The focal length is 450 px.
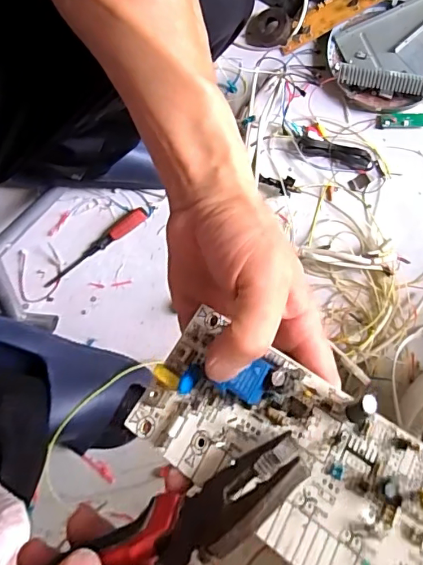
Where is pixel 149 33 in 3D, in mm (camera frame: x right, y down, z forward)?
(-39, -145, 253)

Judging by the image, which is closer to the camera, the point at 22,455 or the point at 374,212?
the point at 22,455

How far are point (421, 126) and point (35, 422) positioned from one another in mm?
628

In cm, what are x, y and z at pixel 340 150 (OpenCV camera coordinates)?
(20.5, -20.4, 68.3)

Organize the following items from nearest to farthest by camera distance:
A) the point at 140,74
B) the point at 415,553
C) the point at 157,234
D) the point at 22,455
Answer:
the point at 415,553, the point at 140,74, the point at 22,455, the point at 157,234

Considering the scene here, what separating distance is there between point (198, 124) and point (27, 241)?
56.9 centimetres

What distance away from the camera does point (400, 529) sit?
0.24 meters

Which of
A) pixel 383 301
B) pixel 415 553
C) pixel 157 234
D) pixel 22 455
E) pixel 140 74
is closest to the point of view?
pixel 415 553

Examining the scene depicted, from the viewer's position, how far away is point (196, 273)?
0.29 m

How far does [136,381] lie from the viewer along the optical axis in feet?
2.40

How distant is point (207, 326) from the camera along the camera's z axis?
302 millimetres

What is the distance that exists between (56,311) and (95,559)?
1.794 feet

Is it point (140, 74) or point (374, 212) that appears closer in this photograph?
point (140, 74)

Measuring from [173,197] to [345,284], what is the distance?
47.1cm

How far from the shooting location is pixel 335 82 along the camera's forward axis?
0.66 metres

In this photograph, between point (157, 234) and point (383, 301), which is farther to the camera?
point (157, 234)

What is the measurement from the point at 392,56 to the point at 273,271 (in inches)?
23.44

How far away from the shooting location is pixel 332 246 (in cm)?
67.8

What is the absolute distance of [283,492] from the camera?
0.25 meters

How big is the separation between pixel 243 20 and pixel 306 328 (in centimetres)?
24.1

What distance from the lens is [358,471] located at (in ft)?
0.83

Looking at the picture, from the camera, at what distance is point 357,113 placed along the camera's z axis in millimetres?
673

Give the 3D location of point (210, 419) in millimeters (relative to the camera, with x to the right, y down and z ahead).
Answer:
(6, 65, 286)
